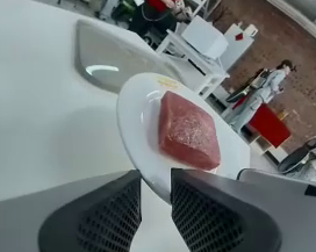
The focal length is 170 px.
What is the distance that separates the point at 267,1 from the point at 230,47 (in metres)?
1.437

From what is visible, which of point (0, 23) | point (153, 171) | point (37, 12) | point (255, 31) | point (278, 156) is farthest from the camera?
point (278, 156)

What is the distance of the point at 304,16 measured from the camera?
228.6 centimetres

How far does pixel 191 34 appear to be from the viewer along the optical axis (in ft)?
4.525

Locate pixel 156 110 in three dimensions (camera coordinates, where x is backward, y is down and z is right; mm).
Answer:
(-147, -12, -1)

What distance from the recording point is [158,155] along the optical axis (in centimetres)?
13.4

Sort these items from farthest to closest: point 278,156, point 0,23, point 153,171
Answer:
point 278,156, point 0,23, point 153,171

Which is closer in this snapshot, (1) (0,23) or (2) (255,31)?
(1) (0,23)

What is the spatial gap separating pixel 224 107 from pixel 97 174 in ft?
12.757

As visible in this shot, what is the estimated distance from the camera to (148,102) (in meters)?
0.144

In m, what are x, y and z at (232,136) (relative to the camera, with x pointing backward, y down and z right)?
(-0.512, 0.037, 0.222)

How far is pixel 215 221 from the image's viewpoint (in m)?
0.076

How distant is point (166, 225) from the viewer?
0.582 feet

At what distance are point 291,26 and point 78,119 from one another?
4191mm

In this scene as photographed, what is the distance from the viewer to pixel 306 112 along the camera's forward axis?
2.974 meters

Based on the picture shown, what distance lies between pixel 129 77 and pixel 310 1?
3.969 meters

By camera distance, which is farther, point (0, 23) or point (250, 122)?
point (250, 122)

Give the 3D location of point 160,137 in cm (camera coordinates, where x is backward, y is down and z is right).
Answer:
(-13.6, 0.9, 0.2)

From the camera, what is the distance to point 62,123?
18.0 cm

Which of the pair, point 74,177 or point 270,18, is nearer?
point 74,177

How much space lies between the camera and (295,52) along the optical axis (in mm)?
2778

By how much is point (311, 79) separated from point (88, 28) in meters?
4.090

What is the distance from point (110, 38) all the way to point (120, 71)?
15.8 cm
